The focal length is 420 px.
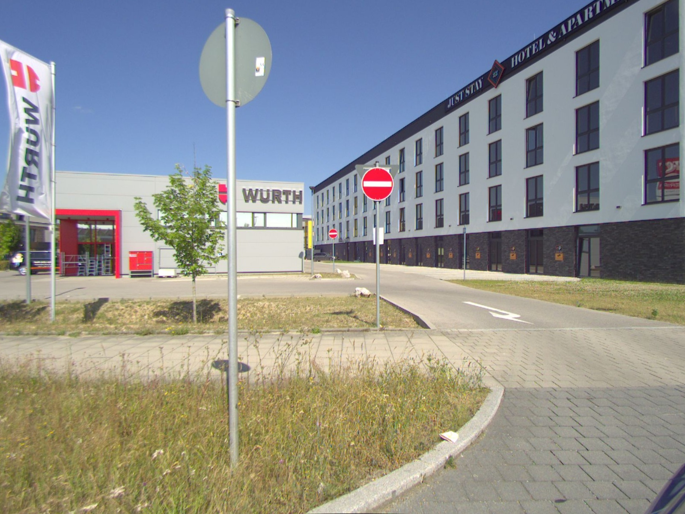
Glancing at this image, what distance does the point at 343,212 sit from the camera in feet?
222

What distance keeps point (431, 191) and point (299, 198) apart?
14185 mm

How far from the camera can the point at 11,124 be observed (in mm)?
10079

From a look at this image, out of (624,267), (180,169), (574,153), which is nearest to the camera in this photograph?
(180,169)

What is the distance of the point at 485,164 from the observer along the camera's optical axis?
31.8 metres

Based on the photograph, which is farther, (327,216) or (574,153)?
(327,216)

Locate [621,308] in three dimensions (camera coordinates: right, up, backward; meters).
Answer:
(6.80, -1.20, -10.14)

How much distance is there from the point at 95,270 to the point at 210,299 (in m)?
20.5

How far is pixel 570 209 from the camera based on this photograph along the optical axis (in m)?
24.1

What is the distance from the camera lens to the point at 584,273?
23.6 m

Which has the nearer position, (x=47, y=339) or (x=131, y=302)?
(x=47, y=339)

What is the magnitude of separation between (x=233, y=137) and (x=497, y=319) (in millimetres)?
6977

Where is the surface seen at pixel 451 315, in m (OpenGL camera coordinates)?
(2.32, -1.21, -8.97)

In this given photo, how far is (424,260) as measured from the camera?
41.3m

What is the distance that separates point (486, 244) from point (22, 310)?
27.6 m

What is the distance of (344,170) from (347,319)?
198 ft

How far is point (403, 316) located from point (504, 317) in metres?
2.08

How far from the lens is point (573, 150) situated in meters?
23.8

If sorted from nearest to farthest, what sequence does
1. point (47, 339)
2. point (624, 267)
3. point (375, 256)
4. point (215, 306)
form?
point (47, 339) < point (215, 306) < point (624, 267) < point (375, 256)

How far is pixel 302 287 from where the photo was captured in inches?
807

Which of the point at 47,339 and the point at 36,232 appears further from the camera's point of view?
the point at 36,232

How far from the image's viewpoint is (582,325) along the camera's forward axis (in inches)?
294

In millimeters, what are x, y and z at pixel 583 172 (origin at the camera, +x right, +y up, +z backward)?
(13719, 4592, -23619)
